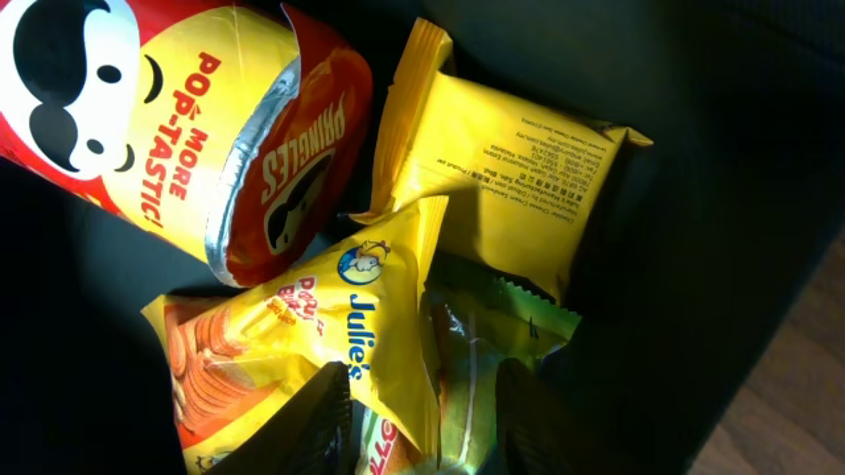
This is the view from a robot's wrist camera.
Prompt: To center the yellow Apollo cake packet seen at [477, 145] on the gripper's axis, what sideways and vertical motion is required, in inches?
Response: Shift 0.6 in to the right and 1.7 in up.

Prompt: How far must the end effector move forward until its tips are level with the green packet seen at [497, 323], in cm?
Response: 3.5 cm.

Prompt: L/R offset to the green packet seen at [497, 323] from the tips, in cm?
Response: 2.4 cm to the right, more or less.

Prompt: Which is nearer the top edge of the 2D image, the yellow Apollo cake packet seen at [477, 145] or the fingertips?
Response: The yellow Apollo cake packet seen at [477, 145] is nearer the top of the 2D image than the fingertips.

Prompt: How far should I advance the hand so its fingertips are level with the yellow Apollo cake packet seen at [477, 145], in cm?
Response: 4.6 cm more.

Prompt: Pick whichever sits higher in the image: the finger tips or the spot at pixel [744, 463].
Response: The finger tips are higher in the image.

